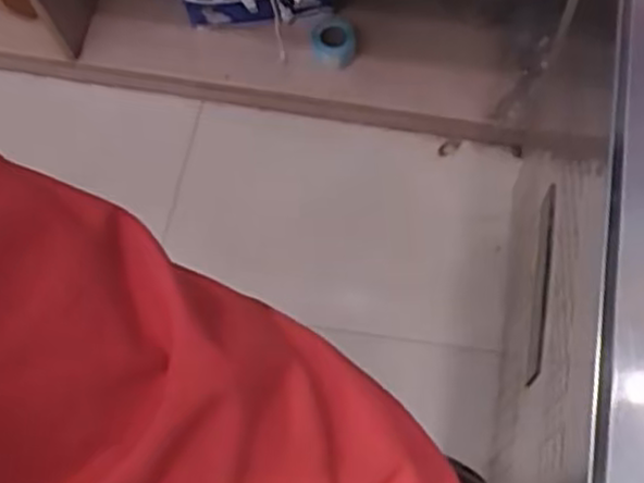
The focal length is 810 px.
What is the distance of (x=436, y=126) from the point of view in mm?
1269

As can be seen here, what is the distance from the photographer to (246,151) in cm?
132.8

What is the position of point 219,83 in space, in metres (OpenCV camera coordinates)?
(-0.158, -0.249, 1.299)

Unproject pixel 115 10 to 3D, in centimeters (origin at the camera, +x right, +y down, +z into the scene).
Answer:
(-31.6, -35.9, 130.8)

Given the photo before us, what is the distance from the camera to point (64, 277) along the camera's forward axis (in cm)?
24.0

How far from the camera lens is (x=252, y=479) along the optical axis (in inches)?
10.38

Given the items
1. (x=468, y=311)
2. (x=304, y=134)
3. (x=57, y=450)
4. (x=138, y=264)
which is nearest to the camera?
(x=57, y=450)

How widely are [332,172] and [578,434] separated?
827mm

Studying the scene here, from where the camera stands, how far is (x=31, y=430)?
23.3 centimetres

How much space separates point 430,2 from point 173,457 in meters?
1.148

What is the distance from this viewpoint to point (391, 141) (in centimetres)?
131.0

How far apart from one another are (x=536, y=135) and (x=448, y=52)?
0.223m

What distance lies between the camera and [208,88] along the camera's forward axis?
1307mm

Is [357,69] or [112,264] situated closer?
[112,264]

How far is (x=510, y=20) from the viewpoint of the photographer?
127.0 centimetres

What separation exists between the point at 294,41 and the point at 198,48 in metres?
0.158

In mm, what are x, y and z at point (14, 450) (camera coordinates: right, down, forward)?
(-84, 58, 235)

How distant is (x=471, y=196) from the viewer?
125.4cm

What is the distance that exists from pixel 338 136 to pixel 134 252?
1076mm

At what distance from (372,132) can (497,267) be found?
302mm

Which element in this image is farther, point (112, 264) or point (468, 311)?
point (468, 311)

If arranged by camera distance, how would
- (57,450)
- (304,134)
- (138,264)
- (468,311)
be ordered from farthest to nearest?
(304,134)
(468,311)
(138,264)
(57,450)

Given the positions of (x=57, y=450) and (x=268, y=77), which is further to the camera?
(x=268, y=77)
